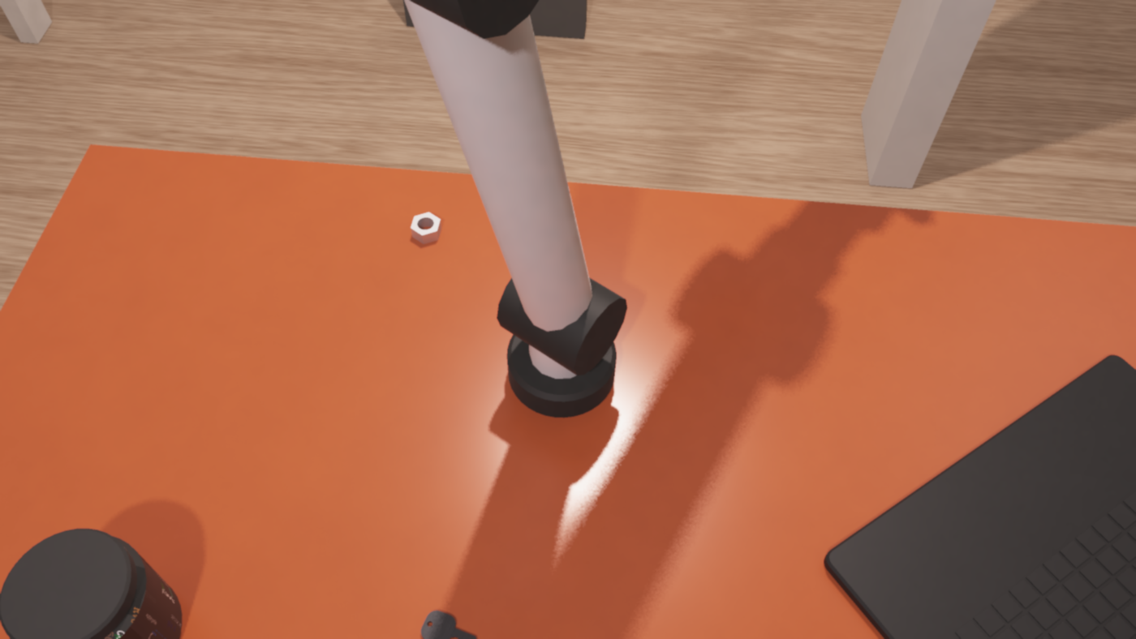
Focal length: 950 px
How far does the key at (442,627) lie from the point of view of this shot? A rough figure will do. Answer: around 0.70 meters
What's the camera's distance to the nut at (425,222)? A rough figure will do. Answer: around 0.92 meters
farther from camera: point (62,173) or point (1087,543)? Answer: point (62,173)
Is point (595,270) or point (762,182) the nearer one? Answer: point (595,270)
